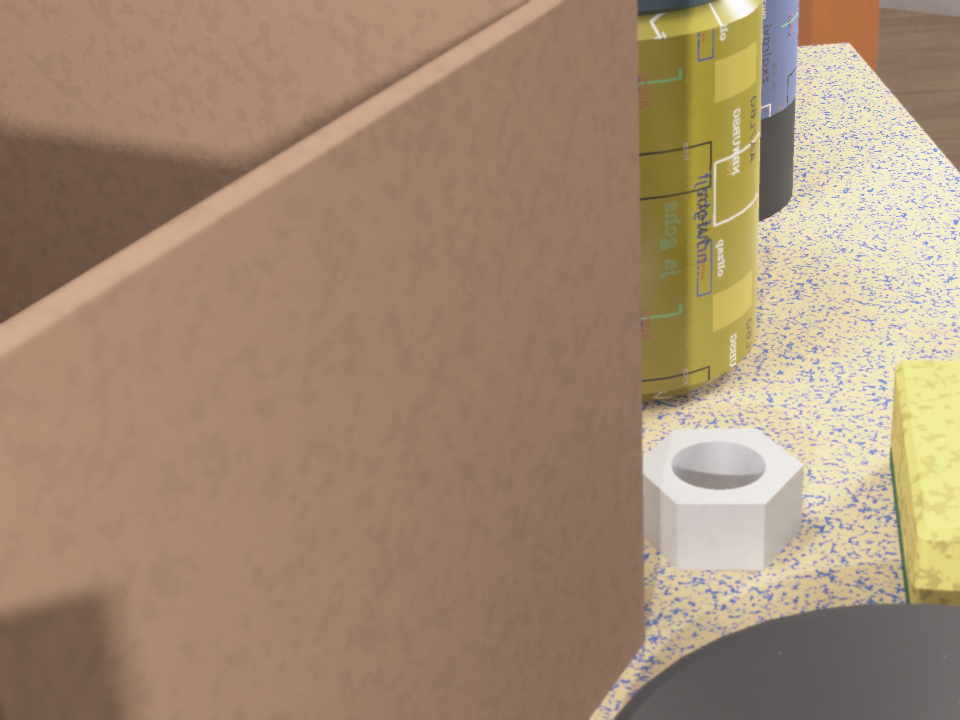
Q1. Between the nut at <721, 515> and the point at <785, 481>, how far is it? Tell me briefly.
A1. 0.020 m or so.

Q2. How much farther off is the nut at <721, 515> than the point at <453, 147>? Tell me briefly.
A2. About 0.150 m further away.

Q3. what is distance of the point at <843, 99> to the camera
Tell me briefly.
A3. Depth: 0.774 m.

